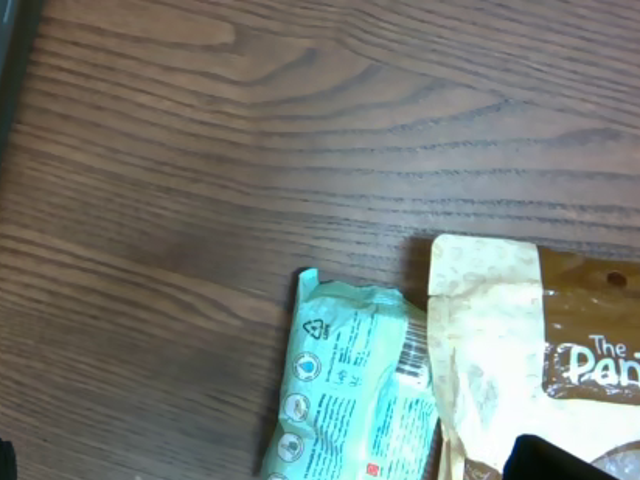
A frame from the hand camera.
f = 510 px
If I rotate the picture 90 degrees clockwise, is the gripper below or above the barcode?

above

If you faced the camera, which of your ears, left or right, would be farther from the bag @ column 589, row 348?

right

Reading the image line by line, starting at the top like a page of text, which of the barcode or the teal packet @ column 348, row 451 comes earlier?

the barcode

